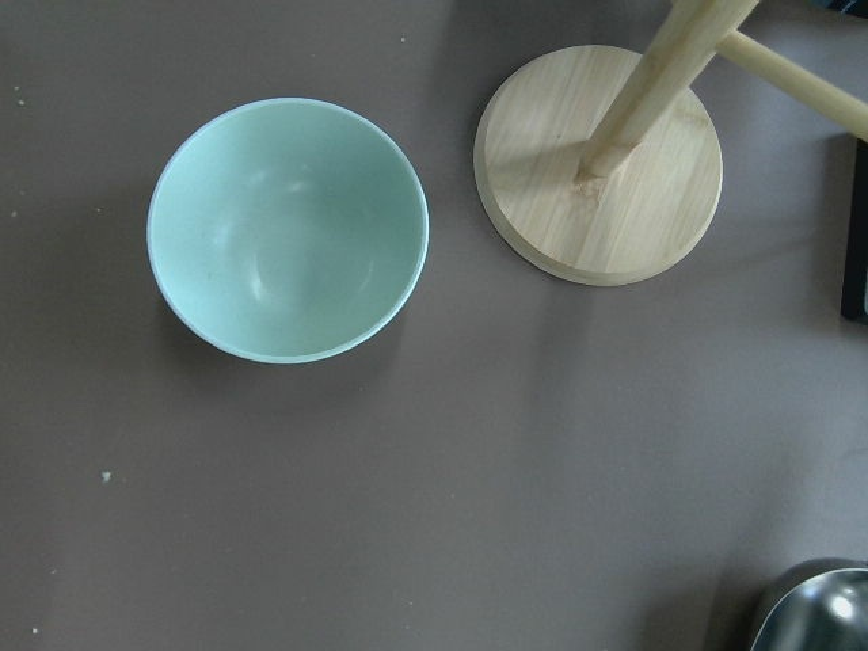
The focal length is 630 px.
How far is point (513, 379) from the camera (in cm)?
35.6
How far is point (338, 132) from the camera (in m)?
0.324
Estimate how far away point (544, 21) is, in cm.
40.0
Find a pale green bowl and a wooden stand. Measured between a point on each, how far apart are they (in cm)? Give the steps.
Pale green bowl: at (288, 217), depth ≈ 35.2 cm
Wooden stand: at (598, 166), depth ≈ 35.7 cm
Difference in the image plane ≈ 17.8 cm
Depth difference = 35.7 - 35.2 = 0.5 cm
Straight-line distance = sqrt(difference in the image plane^2 + depth difference^2) = sqrt(17.8^2 + 0.5^2) = 17.8 cm
